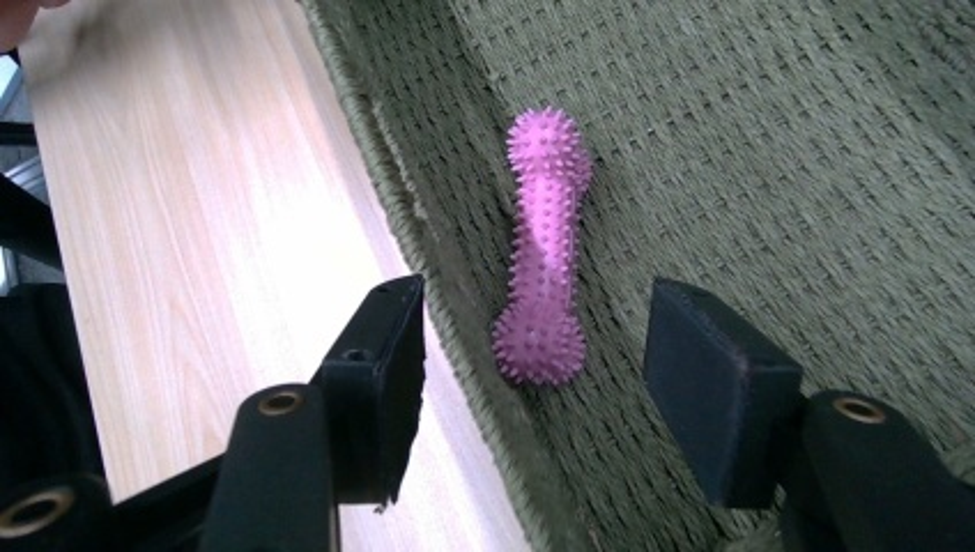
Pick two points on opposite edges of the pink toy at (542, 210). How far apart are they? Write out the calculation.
True size ~ 11.9 cm
Edges: (538, 383), (545, 109)
Size in the image = sqrt((545 - 538)**2 + (383 - 109)**2) = 274 px
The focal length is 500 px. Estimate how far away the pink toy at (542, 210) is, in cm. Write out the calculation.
Depth = focal length * true size / size in the image = 500 * 11.9 / 274 = 21.7 cm
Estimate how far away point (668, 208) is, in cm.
24.9
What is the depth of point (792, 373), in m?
0.068
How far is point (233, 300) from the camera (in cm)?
29.7
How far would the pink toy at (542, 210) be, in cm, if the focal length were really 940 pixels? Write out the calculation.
Depth = focal length * true size / size in the image = 940 * 11.9 / 274 = 40.8 cm
